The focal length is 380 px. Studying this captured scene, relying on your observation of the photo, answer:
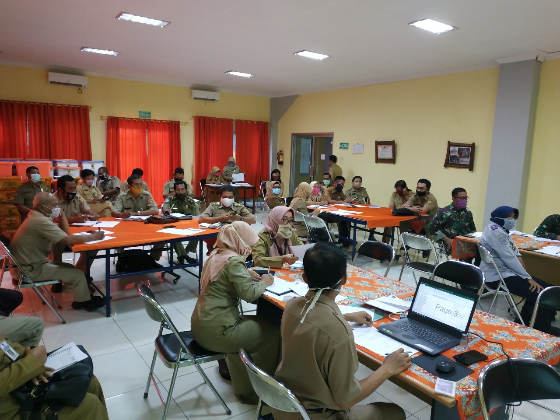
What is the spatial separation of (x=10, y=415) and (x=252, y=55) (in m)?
6.00

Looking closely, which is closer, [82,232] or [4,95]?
[82,232]

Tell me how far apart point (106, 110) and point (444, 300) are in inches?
352

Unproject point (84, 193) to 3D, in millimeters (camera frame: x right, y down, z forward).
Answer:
(-3160, -265, 6195)

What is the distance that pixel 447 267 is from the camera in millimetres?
3057

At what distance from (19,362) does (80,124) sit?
8096 mm

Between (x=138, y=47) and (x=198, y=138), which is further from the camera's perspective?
(x=198, y=138)

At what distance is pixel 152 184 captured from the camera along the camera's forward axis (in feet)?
32.0

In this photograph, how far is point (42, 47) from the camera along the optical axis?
6.41 meters

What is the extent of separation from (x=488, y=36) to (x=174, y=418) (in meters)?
5.46

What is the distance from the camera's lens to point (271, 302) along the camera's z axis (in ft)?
7.94

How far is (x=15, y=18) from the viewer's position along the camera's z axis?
16.2 feet

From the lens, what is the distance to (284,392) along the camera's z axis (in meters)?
1.43

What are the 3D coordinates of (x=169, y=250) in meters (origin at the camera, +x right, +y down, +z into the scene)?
(-1.40, 0.51, 4.85)

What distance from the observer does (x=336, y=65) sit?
6.94 metres

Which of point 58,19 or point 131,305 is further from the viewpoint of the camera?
point 58,19

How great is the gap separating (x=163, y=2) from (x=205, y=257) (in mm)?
3390

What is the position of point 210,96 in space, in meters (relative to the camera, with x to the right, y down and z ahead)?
(-1.82, -2.99, 10.06)

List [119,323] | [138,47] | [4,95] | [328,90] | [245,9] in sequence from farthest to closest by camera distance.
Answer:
[328,90]
[4,95]
[138,47]
[245,9]
[119,323]

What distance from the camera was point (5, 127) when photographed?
7.77m

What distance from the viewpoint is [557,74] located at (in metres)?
5.65

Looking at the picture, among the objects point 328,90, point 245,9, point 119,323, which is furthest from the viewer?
point 328,90

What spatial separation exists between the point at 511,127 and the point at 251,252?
17.0ft
